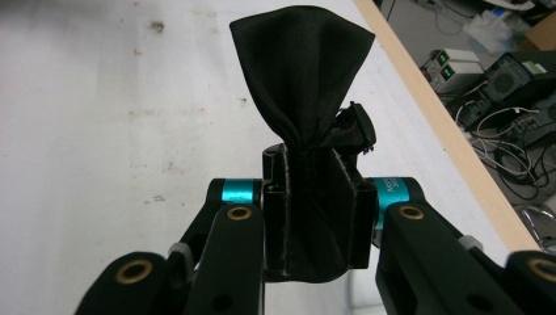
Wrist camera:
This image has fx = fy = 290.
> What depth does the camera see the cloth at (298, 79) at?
around 3.6 inches
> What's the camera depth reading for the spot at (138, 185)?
around 9.9 inches
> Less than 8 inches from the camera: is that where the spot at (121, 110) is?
no
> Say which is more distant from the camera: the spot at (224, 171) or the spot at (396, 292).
the spot at (224, 171)
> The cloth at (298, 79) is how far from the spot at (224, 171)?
around 7.8 inches
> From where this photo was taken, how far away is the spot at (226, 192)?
around 3.2 inches
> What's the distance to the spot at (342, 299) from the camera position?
around 9.4 inches
